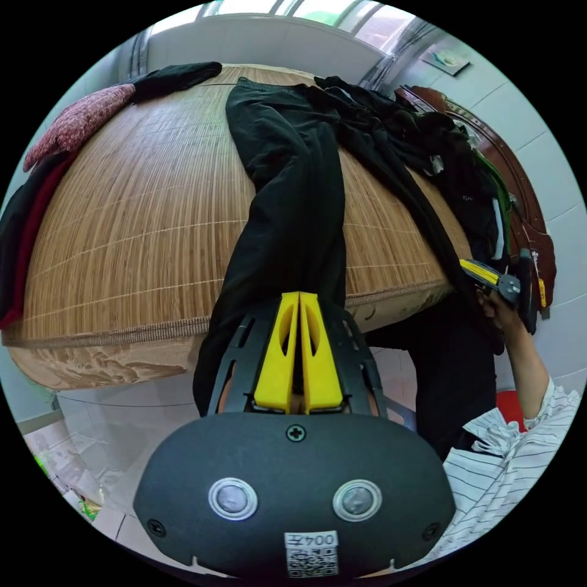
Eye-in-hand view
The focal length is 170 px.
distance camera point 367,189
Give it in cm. It's about 30.3 cm away.
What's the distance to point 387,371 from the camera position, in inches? Point 387,371 sits about 39.4 in away.
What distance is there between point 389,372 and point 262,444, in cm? Looks like 124.0 cm.
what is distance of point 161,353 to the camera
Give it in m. 0.159 m from the camera.
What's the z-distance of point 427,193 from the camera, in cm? 44.0 cm.
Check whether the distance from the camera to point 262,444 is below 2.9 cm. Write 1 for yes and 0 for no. 0
